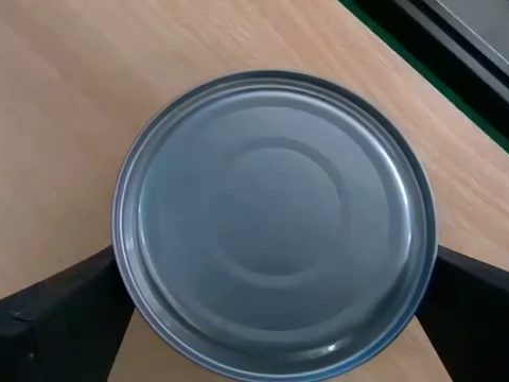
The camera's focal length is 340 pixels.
Poking the board located at (1, 106) so it moves toward the image's vertical centre line: left or right side? left
If the board located at (1, 106) were pushed directly away from the centre of the photo, which way would it move in the image, left or right? left
